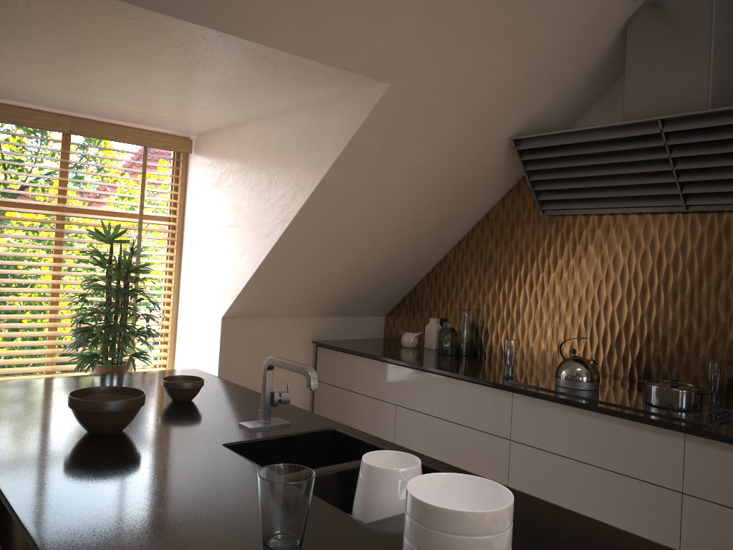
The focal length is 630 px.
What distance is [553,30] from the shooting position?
275cm

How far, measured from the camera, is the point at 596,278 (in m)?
3.24

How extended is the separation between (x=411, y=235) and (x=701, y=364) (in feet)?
5.30

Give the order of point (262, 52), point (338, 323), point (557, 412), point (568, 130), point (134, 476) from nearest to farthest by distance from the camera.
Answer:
point (134, 476) < point (262, 52) < point (557, 412) < point (568, 130) < point (338, 323)

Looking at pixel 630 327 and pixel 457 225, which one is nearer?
pixel 630 327

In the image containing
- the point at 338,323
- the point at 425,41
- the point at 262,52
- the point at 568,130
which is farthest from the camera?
the point at 338,323

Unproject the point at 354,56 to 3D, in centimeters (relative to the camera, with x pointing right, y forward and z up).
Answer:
(-5, 245, 74)

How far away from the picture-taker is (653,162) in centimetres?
284

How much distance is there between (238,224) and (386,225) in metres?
0.83

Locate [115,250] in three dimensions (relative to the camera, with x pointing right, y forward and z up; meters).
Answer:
(-1.51, 3.81, -0.01)

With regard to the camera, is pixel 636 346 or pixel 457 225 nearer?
pixel 636 346

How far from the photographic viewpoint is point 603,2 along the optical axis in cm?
272

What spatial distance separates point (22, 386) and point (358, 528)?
164 centimetres

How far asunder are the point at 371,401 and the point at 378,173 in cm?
133

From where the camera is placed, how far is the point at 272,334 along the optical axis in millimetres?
3860

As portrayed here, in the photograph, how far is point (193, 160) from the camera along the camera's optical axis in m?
4.06

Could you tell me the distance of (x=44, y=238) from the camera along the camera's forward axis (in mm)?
3545

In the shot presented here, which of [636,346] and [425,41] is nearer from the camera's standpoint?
[425,41]

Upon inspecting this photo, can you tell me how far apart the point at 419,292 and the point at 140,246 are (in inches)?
70.5

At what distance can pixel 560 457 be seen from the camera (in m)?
2.66

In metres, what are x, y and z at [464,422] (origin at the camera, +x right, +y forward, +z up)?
(0.47, 3.07, -0.84)

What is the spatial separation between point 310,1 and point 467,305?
223 cm

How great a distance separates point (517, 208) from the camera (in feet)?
11.9
